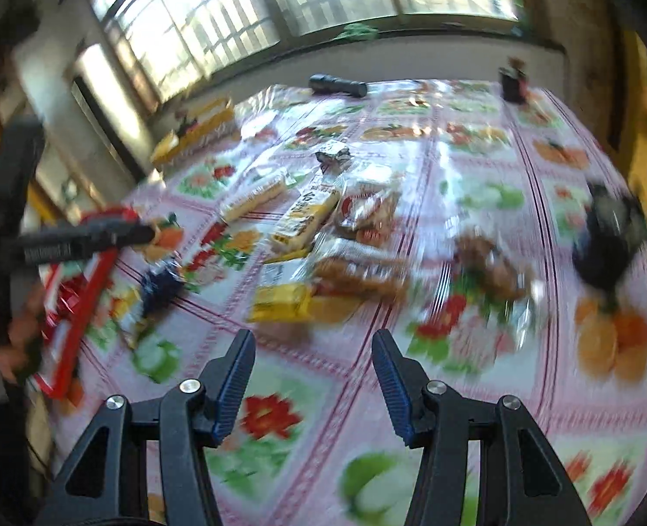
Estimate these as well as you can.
the depth at pixel (x=226, y=51)?
Options: 48.5 inches | 89.3 inches
48.5 inches
How do pixel (x=352, y=344) and pixel (x=296, y=277) compare, which is closer to the camera?
Options: pixel (x=296, y=277) | pixel (x=352, y=344)
pixel (x=352, y=344)
Camera distance of pixel (x=461, y=392)?
Options: 33.9 inches | 9.2 inches | 4.8 inches | 17.7 inches
4.8 inches
Please compute the straight-line distance between pixel (x=352, y=344) and pixel (x=226, y=51).
Options: 74.0 inches | 104.0 inches
74.0 inches
What's the depth to pixel (x=151, y=466)?
Options: 10.7 inches | 22.9 inches | 5.0 inches
5.0 inches
Depth check: is pixel (x=287, y=130) in front of pixel (x=398, y=283) from the camera's point of view?
Options: No | Yes
No
Between pixel (x=151, y=466) and pixel (x=296, y=277), what's the distance?
Options: 4.3 inches | 13.6 inches | 7.6 inches
7.6 inches
